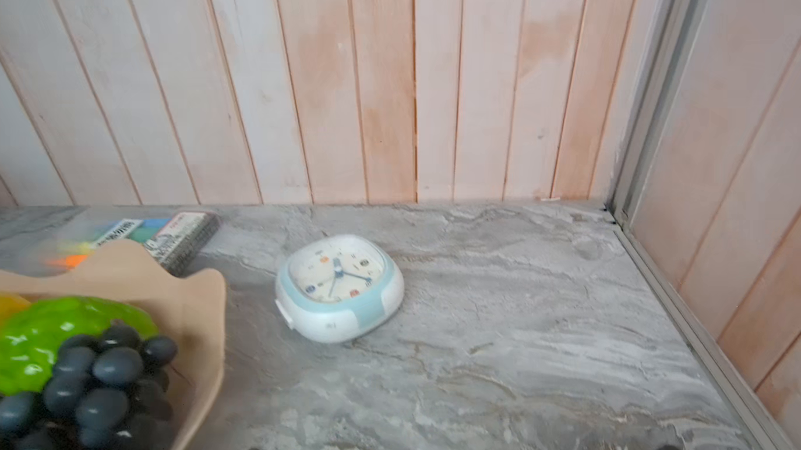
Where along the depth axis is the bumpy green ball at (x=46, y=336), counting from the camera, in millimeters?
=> 221 millimeters
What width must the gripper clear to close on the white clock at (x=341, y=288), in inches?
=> 3.8 inches
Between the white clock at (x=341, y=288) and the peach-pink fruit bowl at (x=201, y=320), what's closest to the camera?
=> the peach-pink fruit bowl
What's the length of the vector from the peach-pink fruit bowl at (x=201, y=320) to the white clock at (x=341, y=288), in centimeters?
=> 9.9 centimeters
